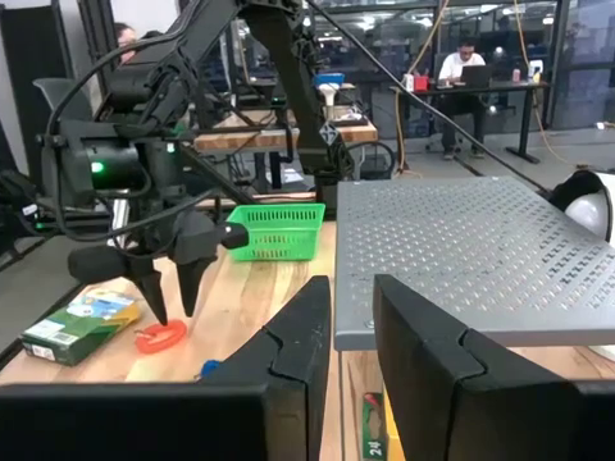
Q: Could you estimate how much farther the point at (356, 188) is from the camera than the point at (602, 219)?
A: ~16.2 centimetres
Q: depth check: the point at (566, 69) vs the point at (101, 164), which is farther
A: the point at (566, 69)
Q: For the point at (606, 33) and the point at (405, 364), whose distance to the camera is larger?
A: the point at (606, 33)
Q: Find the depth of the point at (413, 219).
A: ~39.5 centimetres
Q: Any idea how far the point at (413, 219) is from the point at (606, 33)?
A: ~485.8 centimetres
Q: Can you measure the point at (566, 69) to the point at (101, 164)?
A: ~489.5 centimetres
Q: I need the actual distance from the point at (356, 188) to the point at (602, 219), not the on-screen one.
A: ~24.8 centimetres
